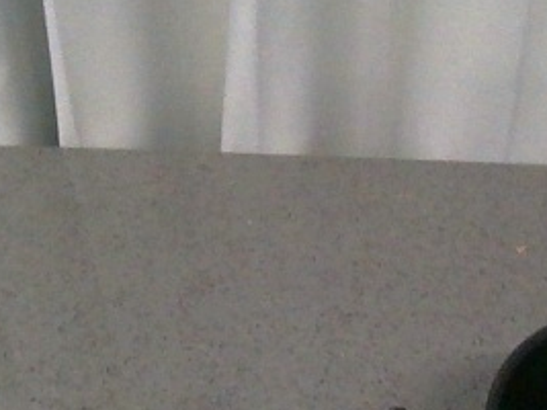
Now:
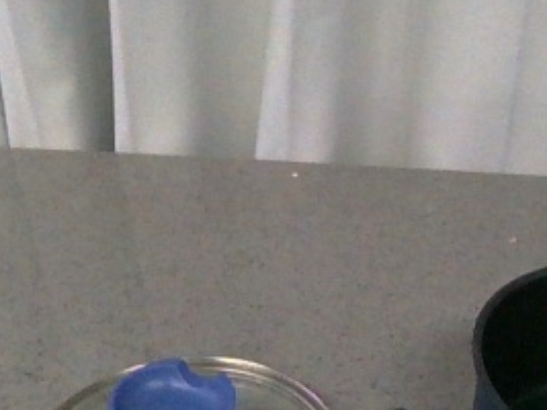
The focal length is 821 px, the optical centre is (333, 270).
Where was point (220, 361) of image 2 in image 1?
out of view
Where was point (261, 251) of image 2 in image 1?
[225, 269]
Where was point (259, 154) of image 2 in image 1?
[225, 146]
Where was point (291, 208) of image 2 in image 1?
[262, 212]
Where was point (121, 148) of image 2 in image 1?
[66, 142]
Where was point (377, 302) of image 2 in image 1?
[363, 335]
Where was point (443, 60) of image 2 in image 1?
[436, 34]
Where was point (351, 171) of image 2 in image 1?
[331, 164]
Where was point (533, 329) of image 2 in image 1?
out of view
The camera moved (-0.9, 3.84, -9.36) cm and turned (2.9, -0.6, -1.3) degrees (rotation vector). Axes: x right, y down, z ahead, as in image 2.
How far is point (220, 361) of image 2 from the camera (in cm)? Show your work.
In image 1: out of view, so can't triangulate
Estimated depth ≈ 48.0 cm
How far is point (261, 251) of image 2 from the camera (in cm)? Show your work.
In image 1: (225, 269)
Lens distortion: small
Without the rotation = (225, 269) rotated by (-2.9, 0.6, 1.3) degrees = (233, 308)
Disparity in y = 308 − 251 = 57 px
Pixels from centre = 308 − 270 = 38 px
Depth = (focal length × move down − pixels from centre × move ahead) / disparity = (821 × 3.84 − 38 × (-9.36)) / 57 = (3152.64 − (-355.68)) / 57 = 3508.32 / 57 = 61.5 cm
